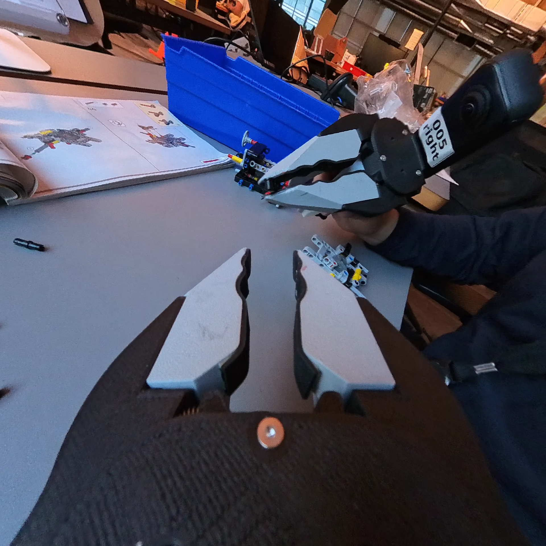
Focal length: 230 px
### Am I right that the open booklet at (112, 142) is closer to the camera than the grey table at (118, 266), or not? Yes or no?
No.

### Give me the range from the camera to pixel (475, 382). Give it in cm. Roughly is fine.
~22 cm.

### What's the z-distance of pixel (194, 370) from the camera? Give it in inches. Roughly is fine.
~3 in.

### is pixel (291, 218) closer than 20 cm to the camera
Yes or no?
No.

